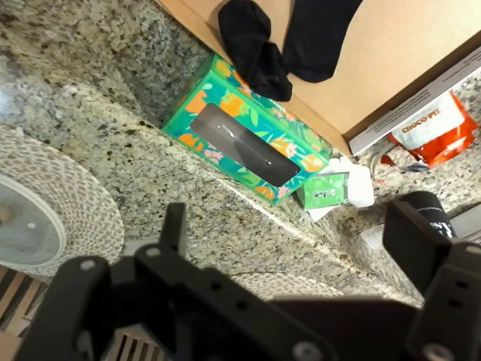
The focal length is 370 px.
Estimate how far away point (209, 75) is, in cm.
47.2
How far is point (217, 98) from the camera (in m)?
0.49
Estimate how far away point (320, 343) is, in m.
0.07
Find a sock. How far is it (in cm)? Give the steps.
Pixel: (320, 20)
Endpoints: (288, 30), (342, 42)
Size in pixels = √((342 - 288)² + (42 - 30)²) = 55 px
Physical size ≈ 7.5 cm
Depth = focal length × physical size / size in pixels = 370 × 7.5 / 55 = 50.5 cm
